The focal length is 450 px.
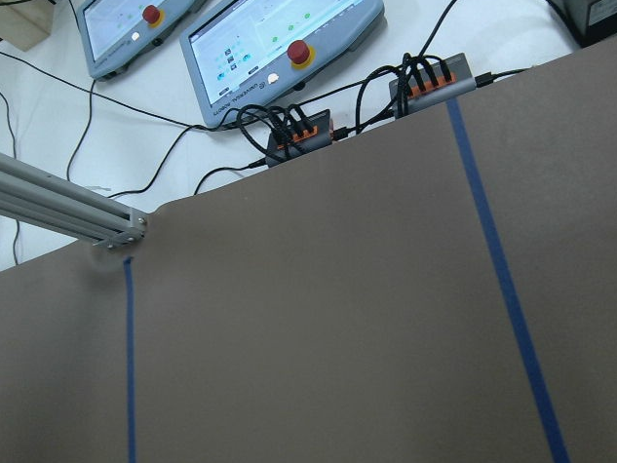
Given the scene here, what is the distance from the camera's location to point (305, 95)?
624mm

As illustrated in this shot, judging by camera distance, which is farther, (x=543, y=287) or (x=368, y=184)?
(x=368, y=184)

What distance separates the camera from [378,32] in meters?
0.595

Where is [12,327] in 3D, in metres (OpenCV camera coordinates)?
(-0.405, 0.131, 0.614)

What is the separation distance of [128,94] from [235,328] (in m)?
0.574

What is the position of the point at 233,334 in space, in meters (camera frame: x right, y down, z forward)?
(-0.075, 0.104, 0.453)

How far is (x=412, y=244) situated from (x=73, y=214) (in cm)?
34.4

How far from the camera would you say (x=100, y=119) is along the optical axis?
0.842m

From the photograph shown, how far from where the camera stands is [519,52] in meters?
0.505

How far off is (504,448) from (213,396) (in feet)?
0.864

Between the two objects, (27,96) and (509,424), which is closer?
(509,424)

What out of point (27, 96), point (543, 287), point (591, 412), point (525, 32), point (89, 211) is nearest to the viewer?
point (591, 412)

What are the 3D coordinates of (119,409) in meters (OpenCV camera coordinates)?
(-0.207, 0.195, 0.492)

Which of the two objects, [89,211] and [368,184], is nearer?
[368,184]

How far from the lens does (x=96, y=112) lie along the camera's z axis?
85.5 cm

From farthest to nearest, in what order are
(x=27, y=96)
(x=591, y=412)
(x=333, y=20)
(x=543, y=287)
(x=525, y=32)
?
(x=27, y=96) → (x=333, y=20) → (x=525, y=32) → (x=543, y=287) → (x=591, y=412)

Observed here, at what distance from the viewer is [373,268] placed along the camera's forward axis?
16.04 inches

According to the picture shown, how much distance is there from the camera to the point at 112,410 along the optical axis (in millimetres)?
496

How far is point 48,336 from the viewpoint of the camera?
576 millimetres

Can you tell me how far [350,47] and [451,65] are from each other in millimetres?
150

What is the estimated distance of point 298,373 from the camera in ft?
1.348

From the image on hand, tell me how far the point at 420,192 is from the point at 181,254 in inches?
10.80

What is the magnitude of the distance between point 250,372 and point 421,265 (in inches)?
7.57
